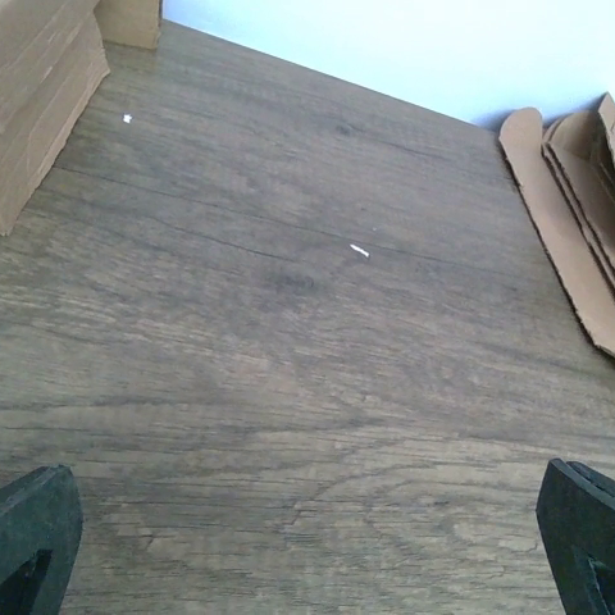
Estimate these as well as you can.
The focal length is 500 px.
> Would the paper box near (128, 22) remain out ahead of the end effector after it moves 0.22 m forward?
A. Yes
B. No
A.
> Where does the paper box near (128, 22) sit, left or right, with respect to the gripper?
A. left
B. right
A.
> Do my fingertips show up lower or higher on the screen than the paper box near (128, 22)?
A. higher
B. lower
B.
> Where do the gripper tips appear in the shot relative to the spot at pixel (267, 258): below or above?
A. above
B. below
B.
